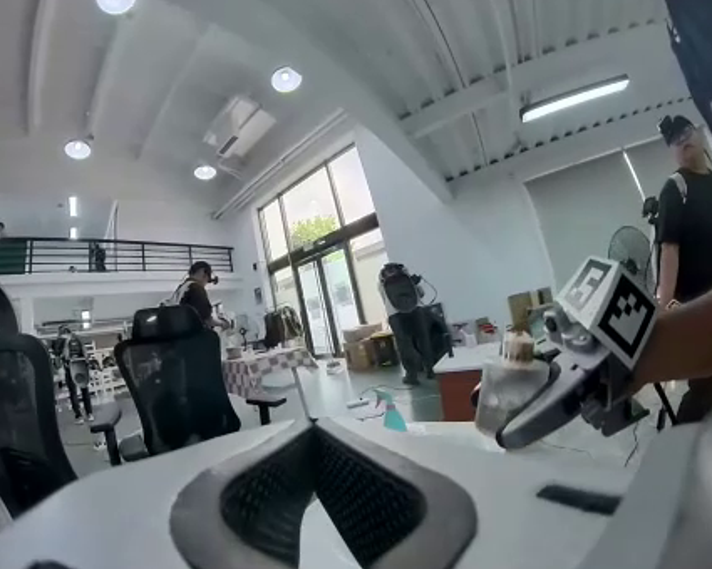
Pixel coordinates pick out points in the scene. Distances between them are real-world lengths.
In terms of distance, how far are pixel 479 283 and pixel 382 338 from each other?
181.5 cm

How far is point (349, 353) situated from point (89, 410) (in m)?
4.504

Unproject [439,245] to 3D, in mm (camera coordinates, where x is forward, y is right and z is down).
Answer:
(4230, 1402, -655)

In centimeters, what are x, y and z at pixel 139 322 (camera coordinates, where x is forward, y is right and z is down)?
(88.9, -97.7, 16.9)

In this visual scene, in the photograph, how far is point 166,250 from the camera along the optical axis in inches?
204.65

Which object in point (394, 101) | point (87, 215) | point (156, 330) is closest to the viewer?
point (156, 330)

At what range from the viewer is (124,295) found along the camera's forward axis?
14.099 ft

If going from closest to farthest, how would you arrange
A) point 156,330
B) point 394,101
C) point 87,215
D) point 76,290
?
1. point 156,330
2. point 394,101
3. point 76,290
4. point 87,215

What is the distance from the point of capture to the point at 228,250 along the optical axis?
6571mm

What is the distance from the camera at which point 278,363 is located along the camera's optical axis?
1884 mm

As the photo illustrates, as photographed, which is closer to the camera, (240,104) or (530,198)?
(530,198)

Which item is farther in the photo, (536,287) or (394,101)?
(536,287)

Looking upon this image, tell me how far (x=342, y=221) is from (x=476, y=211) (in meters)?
2.676

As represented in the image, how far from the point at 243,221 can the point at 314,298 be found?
301.6 centimetres

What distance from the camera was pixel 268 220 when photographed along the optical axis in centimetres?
638.0

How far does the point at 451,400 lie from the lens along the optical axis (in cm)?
160.7

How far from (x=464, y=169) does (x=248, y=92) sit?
4357 mm

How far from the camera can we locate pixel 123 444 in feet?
1.709

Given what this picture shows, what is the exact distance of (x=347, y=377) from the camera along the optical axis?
390.5cm

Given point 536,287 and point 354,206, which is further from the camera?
point 354,206

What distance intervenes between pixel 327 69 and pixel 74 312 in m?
7.015

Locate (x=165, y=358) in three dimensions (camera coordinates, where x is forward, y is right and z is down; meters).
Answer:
(0.924, -0.864, 0.345)

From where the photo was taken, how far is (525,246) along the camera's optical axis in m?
3.603
